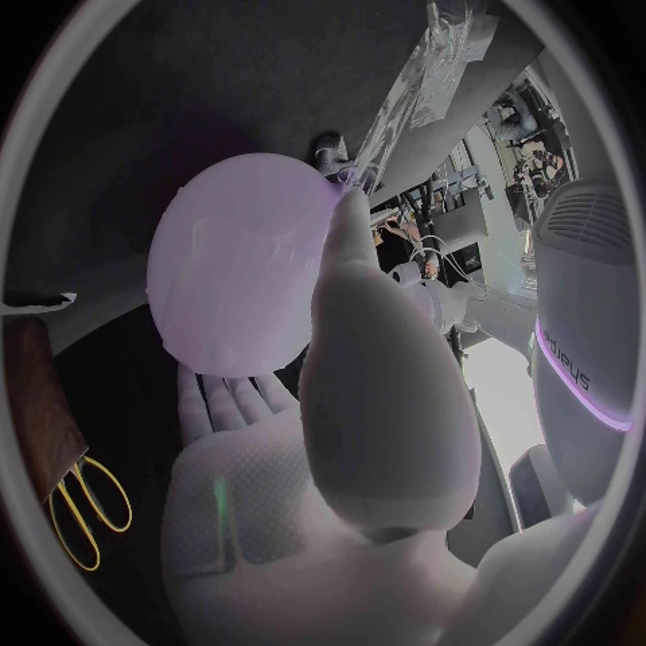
1. Give me the direct distance from the spot at pixel x=285, y=150 to the spot at pixel x=455, y=187.
A. 1.033 m
B. 1.609 m
C. 0.663 m
D. 0.425 m
B.
2. Tell me the distance from the camera to the spot at pixel x=273, y=132.
A. 0.179 m
B. 0.283 m
C. 0.113 m
D. 0.447 m
C.
3. Depth of the spot at pixel x=294, y=152 minus depth of the spot at pixel x=216, y=147?
A. 0.054 m
B. 0.113 m
C. 0.026 m
A.
4. Is distance camera to the spot at pixel x=455, y=187 smaller than 0.5 m?
A. No
B. Yes
A.
5. What's the distance from my viewpoint to the spot at pixel x=322, y=156?
A. 0.047 m
B. 0.026 m
C. 0.158 m
D. 0.086 m
C.
6. distance from camera to the spot at pixel x=285, y=150?
A. 0.079 m
B. 0.141 m
B.
